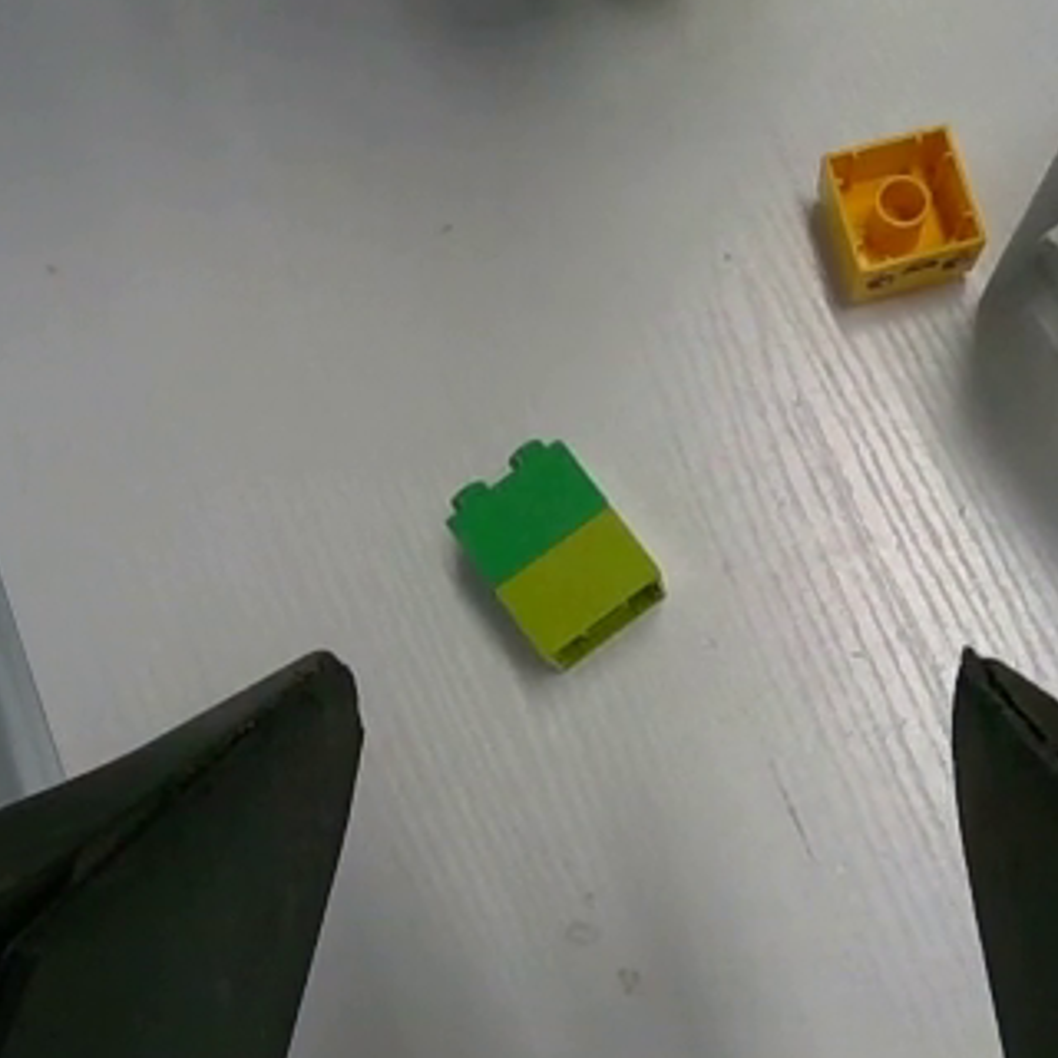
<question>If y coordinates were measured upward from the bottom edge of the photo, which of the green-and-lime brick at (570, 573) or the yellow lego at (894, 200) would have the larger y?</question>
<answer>the yellow lego</answer>
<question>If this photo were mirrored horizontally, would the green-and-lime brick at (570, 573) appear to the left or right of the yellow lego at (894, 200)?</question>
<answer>right</answer>
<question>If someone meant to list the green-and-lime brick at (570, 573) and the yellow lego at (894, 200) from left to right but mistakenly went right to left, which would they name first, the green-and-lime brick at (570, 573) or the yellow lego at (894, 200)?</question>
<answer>the yellow lego</answer>
